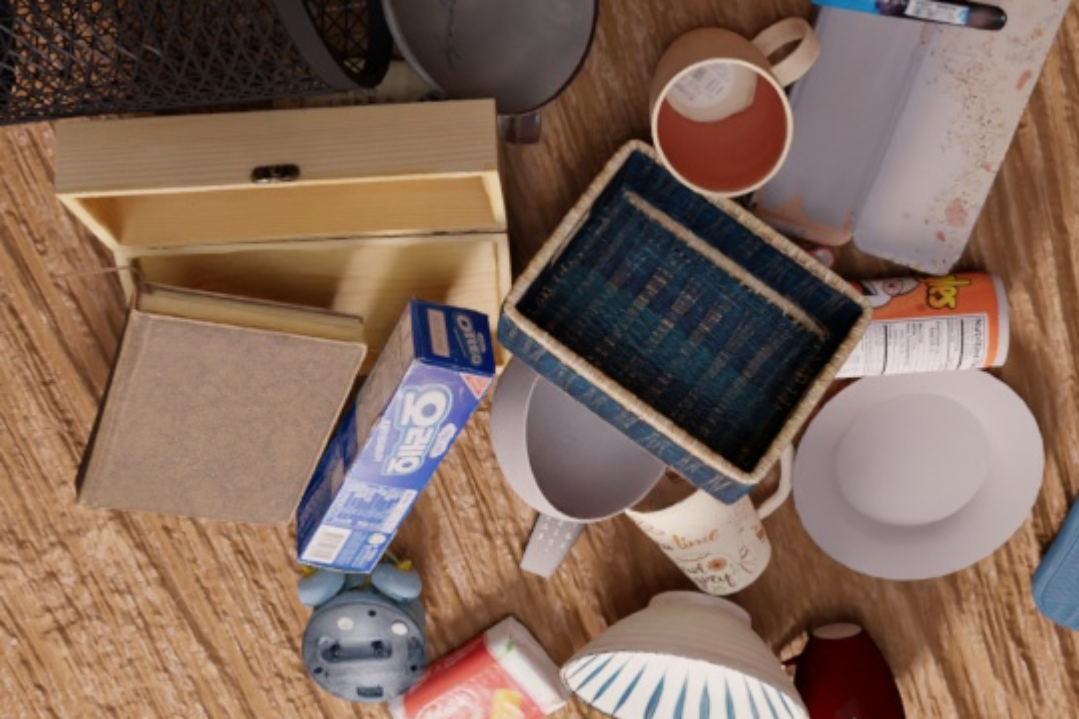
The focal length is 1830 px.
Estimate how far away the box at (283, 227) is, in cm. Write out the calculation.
Endpoints: (56, 195), (502, 172)
Physical size ≈ 27.5 cm
Size in the image = √((502 − 56)² + (195 − 172)²) = 447 px
Depth = focal length × physical size / size in the image = 1830 × 27.5 / 447 = 112.6 cm
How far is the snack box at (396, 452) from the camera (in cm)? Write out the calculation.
Endpoints: (470, 309), (319, 567)
Physical size ≈ 19.4 cm
Size in the image = √((470 − 319)² + (567 − 309)²) = 299 px
Depth = focal length × physical size / size in the image = 1830 × 19.4 / 299 = 118.7 cm
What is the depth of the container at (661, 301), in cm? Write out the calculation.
Endpoints: (551, 234), (811, 417)
Physical size ≈ 19.4 cm
Size in the image = √((811 − 551)² + (417 − 234)²) = 318 px
Depth = focal length × physical size / size in the image = 1830 × 19.4 / 318 = 111.6 cm
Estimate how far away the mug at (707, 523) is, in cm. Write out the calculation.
Endpoints: (626, 511), (778, 510)
Physical size ≈ 10.5 cm
Size in the image = √((778 − 626)² + (511 − 510)²) = 152 px
Depth = focal length × physical size / size in the image = 1830 × 10.5 / 152 = 126.4 cm
